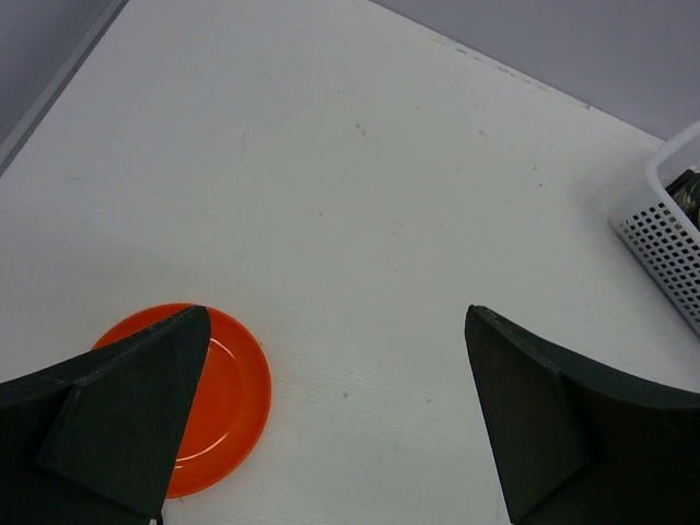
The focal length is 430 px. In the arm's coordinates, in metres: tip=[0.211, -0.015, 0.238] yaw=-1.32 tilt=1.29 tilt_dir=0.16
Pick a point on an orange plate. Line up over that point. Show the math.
Orange plate: pixel (219, 398)
Spot straight below the gripper: (266, 392)
Error right in the picture: about -0.039 m
Error up in the picture: about -0.006 m
Picture right, in the arm's axes = (cos(yaw), sin(yaw)) = (cos(-1.32), sin(-1.32)) = (0.248, -0.969)
Picture up, in the arm's axes = (-sin(yaw), cos(yaw)) = (0.969, 0.248)
Move = error right * picture right + error up * picture up = -0.039 * (0.248, -0.969) + (-0.006) * (0.969, 0.248) = (-0.015, 0.036) m
Target = tip + move = (0.211, -0.015) + (-0.015, 0.036) = (0.196, 0.021) m
Distance to move = sqrt((-0.015)^2 + 0.036^2) = 0.039 m
Lined up before moving (within 0.02 m)? 0.039 >= 0.02, so no
